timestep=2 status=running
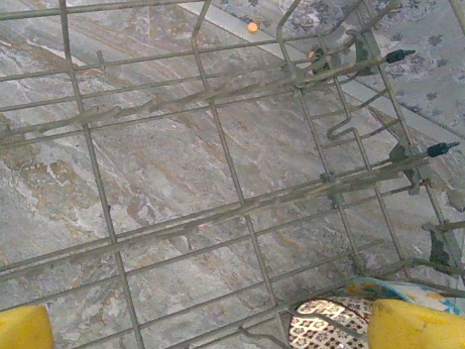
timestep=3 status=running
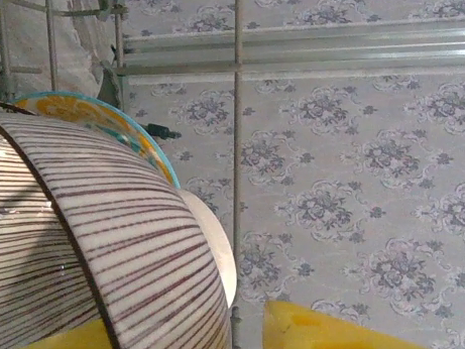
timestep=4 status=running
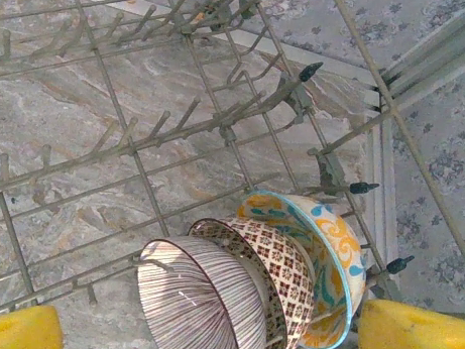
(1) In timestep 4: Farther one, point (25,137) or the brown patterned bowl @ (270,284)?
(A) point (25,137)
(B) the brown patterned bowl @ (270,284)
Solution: A
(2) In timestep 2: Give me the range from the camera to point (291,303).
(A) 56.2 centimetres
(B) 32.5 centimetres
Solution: B
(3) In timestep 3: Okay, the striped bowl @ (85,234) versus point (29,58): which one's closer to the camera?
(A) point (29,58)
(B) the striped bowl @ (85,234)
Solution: B
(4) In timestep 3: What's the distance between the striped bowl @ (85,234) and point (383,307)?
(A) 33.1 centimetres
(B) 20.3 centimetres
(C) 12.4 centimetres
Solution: A
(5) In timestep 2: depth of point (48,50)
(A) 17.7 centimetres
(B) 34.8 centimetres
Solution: B
